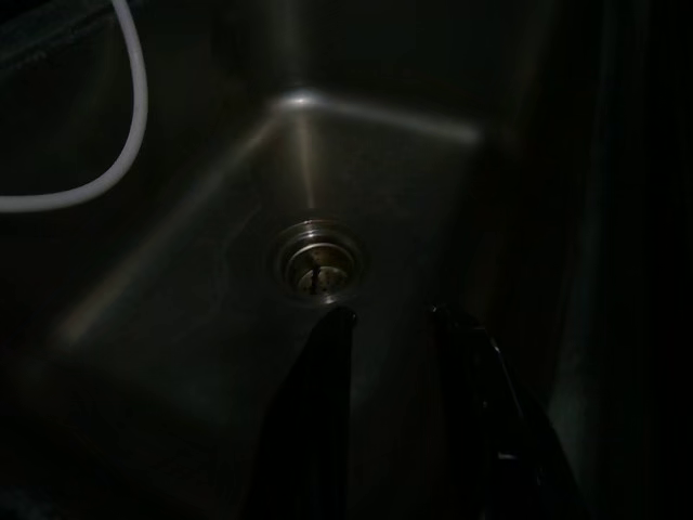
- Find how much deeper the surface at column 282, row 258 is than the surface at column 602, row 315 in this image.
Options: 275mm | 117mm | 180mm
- 275mm
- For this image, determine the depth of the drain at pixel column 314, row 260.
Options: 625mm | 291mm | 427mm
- 427mm
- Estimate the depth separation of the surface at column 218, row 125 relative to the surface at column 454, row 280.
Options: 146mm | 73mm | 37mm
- 73mm
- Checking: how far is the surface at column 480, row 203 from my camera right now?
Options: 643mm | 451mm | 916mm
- 451mm
